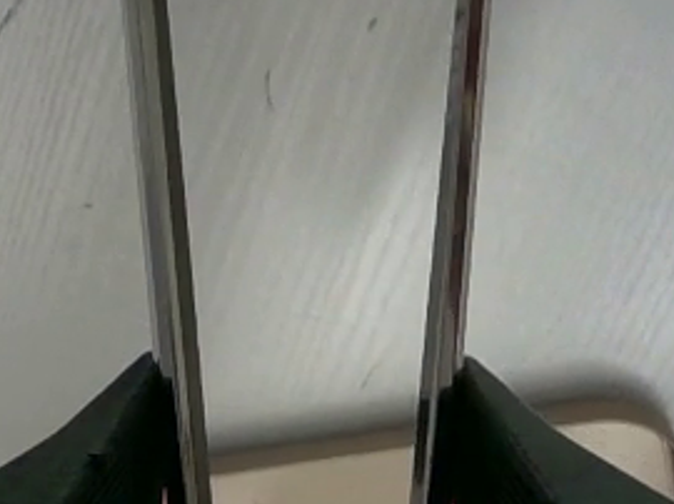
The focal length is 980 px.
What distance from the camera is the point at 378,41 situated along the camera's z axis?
22.7 cm

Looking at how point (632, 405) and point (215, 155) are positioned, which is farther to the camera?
point (632, 405)

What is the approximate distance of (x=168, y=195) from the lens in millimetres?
244

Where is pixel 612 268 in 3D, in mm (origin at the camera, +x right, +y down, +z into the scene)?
(69, 4, 246)

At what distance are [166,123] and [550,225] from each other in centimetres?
9.7

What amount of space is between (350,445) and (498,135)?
0.308ft

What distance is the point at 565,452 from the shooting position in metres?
0.106

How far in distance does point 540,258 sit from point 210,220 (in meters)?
0.083

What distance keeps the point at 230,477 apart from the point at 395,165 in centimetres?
10.3

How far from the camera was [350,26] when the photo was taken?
22.6 cm

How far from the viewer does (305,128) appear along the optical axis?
0.236m

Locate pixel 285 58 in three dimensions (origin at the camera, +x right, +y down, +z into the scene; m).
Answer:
(-0.012, -0.045, 0.229)

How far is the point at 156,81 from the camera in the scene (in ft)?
0.764

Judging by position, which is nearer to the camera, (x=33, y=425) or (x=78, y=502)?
(x=78, y=502)

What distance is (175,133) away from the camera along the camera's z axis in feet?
0.780

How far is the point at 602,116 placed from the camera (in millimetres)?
231

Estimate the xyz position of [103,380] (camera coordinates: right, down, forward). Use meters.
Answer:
(-0.064, 0.035, 0.267)

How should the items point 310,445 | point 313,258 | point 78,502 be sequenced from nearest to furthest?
point 78,502
point 313,258
point 310,445

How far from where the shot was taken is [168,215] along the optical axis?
24.6 centimetres

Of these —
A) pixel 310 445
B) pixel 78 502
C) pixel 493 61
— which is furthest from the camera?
pixel 310 445

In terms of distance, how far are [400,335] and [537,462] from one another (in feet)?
0.510

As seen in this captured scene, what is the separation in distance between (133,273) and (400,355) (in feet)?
0.239
